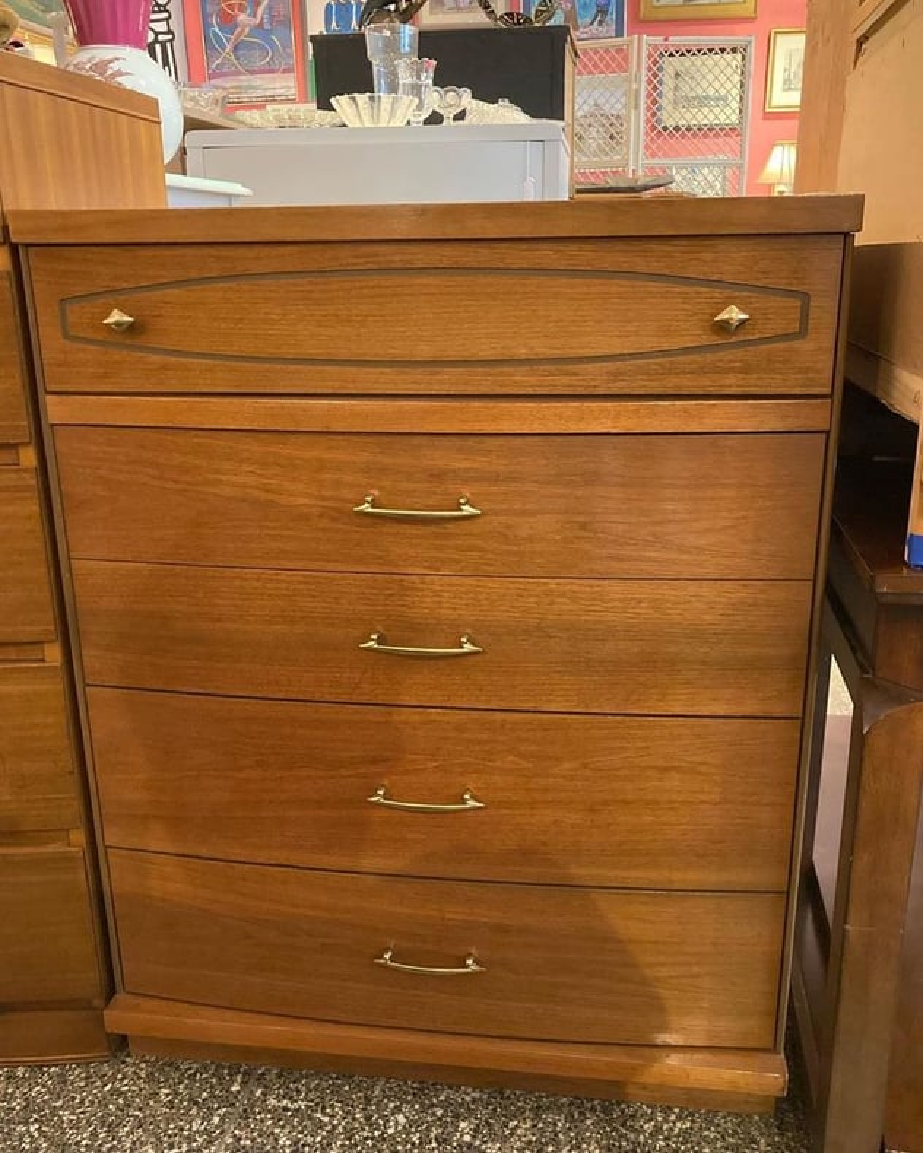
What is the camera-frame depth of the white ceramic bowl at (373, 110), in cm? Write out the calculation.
Edges: (332, 107), (416, 105)
True size parallel to the image plane ≈ 11.3 cm
Size in the image = √((416 − 332)² + (107 − 105)²) = 84 px
Focal length ≈ 1020 px
Distance from the camera = focal length × true size ÷ size in the image = 1020 × 11.3 ÷ 84 = 137.2 cm
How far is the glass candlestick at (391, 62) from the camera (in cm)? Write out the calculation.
Edges: (390, 23), (390, 95)
True size parallel to the image plane ≈ 9.8 cm
Size in the image = 95 − 23 = 72 px
Distance from the camera = focal length × true size ÷ size in the image = 1020 × 9.8 ÷ 72 = 138.8 cm
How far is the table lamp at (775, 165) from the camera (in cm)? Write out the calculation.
Edges: (780, 141), (775, 195)
True size parallel to the image plane ≈ 23.9 cm
Size in the image = √((780 − 775)² + (195 − 141)²) = 54 px
Distance from the camera = focal length × true size ÷ size in the image = 1020 × 23.9 ÷ 54 = 451.4 cm
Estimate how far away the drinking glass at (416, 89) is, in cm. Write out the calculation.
Edges: (417, 58), (412, 125)
True size parallel to the image plane ≈ 9.2 cm
Size in the image = √((417 − 412)² + (125 − 58)²) = 67 px
Distance from the camera = focal length × true size ÷ size in the image = 1020 × 9.2 ÷ 67 = 140.1 cm
